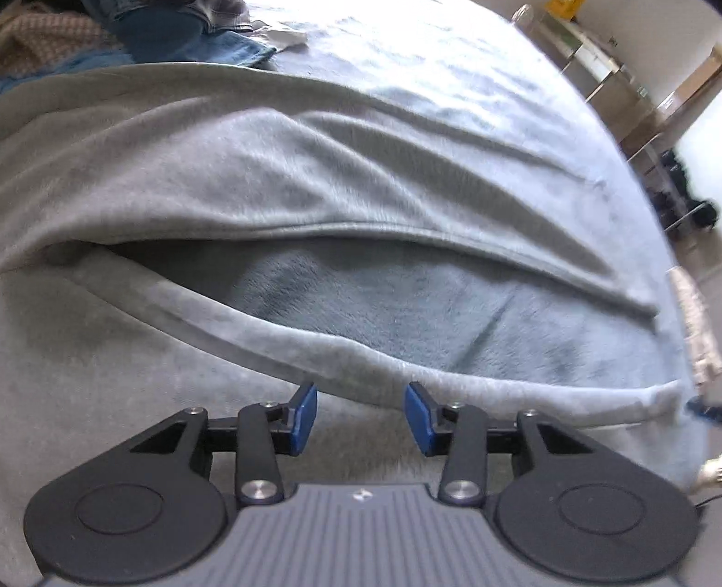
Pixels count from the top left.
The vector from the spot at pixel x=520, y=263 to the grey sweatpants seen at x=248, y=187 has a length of 23.7 cm.
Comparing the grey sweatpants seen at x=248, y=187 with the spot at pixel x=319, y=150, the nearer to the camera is the grey sweatpants seen at x=248, y=187.
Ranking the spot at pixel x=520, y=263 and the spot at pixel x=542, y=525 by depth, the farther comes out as the spot at pixel x=520, y=263.
